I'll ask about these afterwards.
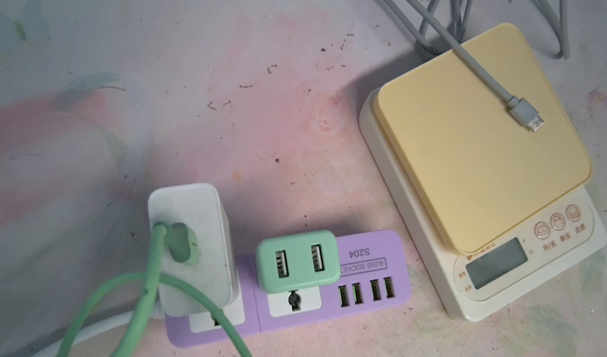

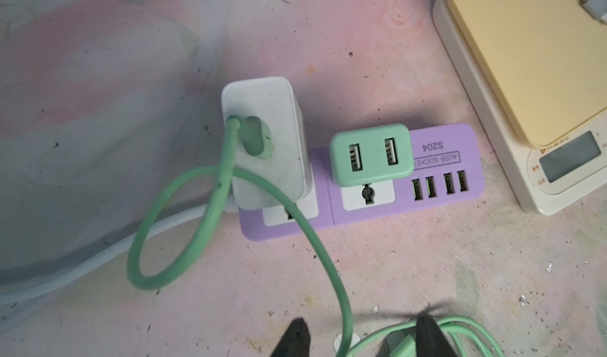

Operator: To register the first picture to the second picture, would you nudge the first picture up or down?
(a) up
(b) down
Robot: a
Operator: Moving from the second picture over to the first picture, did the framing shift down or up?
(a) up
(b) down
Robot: a
